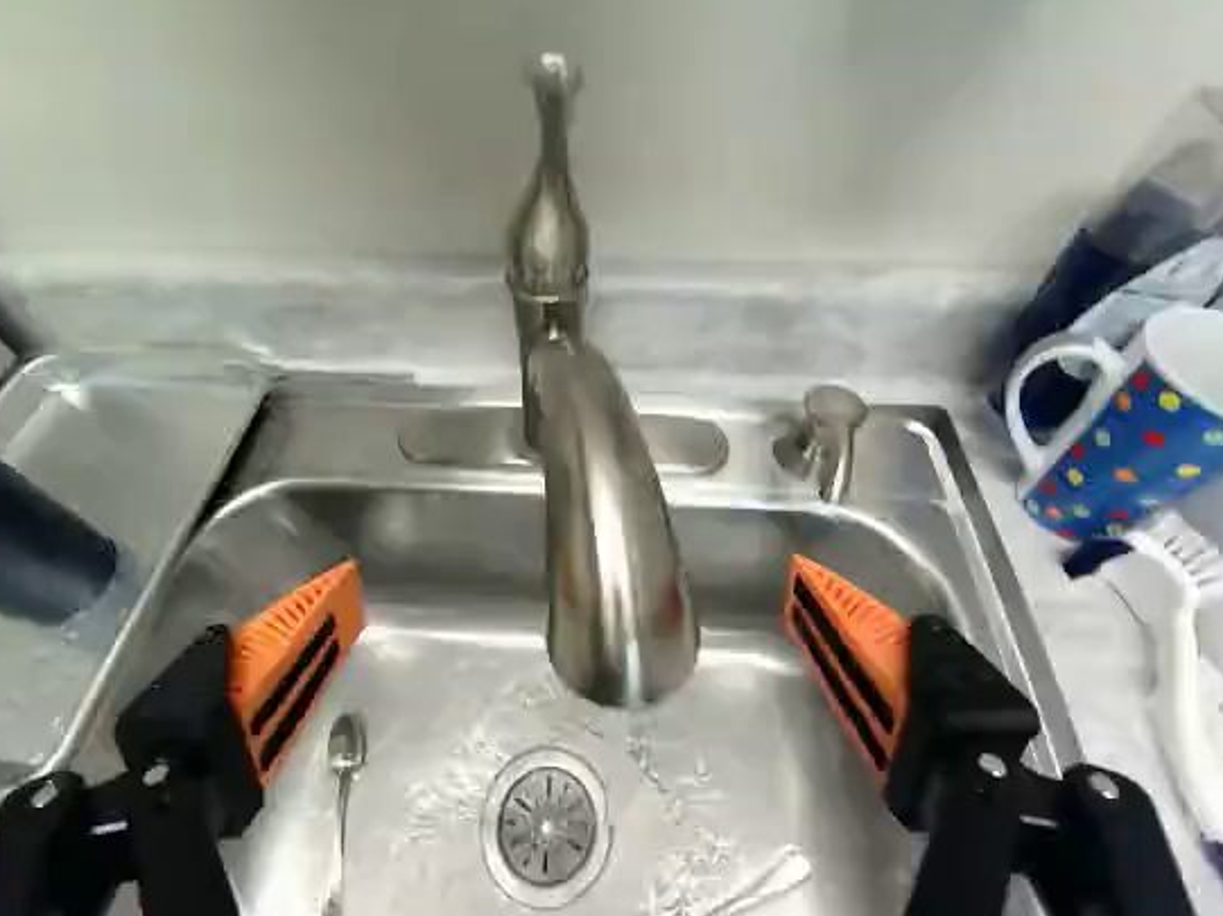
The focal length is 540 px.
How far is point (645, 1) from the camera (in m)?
0.288
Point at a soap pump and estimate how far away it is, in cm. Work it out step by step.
Location: (828, 435)
Endpoints: (800, 479), (856, 397)
Apparent span = sqrt((856 - 800)^2 + (479 - 397)^2) = 99 px
Actual span ≈ 7.3 cm
Distance from the camera = focal length * actual span / apparent span = 540 * 7.3 / 99 = 39.8 cm
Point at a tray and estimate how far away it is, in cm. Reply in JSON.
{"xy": [118, 430], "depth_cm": 46.0}
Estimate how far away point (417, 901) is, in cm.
43.6
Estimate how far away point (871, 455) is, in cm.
42.2
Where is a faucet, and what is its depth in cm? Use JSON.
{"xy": [618, 539], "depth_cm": 16.8}
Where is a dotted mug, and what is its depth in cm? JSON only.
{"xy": [1160, 430], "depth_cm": 28.4}
